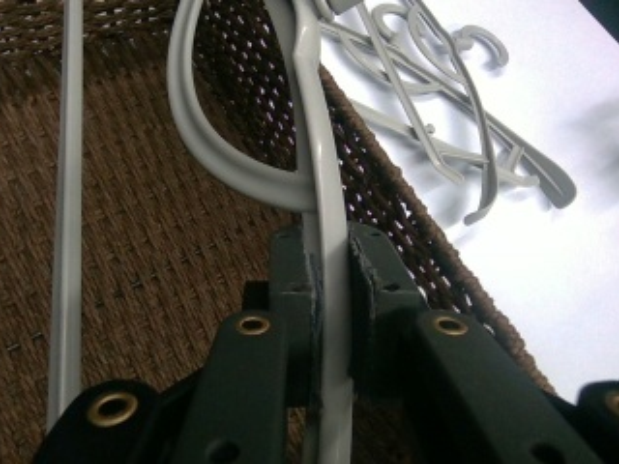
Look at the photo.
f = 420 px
Q1. am i right that point (558,134) is further from camera than point (202,82)
Return a boolean.
A1. true

Q2. What depth would a depth sensor at the camera report for the point at (335,290), in meters?
A2. approximately 0.094 metres

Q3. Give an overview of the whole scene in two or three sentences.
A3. A dark gripper with brass-coloured rings on its jaws is holding a light grey plastic hanger above a brown woven basket. Another straight grey piece runs along the left side of the view. To the upper right, outside the basket, several similar grey hangers lie in a tangled pile on a white surface.

Q4. Compute the norm of the vector from point (202,82) to the point at (335,290). In meters, please.
A4. approximately 0.293 metres

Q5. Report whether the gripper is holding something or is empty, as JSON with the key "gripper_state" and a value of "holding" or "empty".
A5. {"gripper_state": "holding"}

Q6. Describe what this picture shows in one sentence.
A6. A black gripper holds a grey plastic hanger over a brown woven basket, with more grey hangers lying on a white surface beside it.

